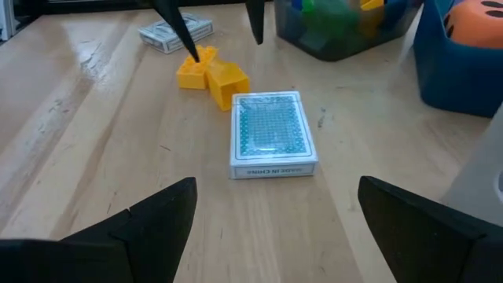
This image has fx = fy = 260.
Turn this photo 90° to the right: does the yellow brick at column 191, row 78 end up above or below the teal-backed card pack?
above
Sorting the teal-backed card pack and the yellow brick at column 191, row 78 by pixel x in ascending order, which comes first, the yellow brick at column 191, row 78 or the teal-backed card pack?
the yellow brick
